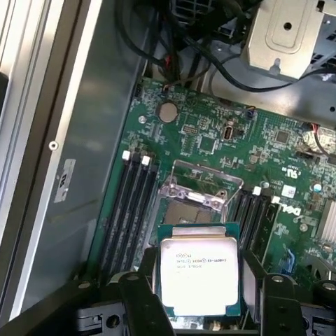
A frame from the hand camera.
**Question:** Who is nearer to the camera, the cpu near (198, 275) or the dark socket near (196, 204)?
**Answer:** Pretty sure it's the cpu.

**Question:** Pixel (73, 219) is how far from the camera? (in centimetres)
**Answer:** That's 22.7 centimetres.

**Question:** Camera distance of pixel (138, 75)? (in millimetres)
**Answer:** It's about 292 millimetres away.

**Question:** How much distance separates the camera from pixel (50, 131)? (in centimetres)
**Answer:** Pixel (50, 131) sits about 14.4 centimetres away.

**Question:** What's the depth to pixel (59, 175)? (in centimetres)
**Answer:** Estimated at 17.7 centimetres.

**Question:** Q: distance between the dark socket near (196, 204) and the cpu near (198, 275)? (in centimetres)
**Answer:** It comes to 15.7 centimetres.

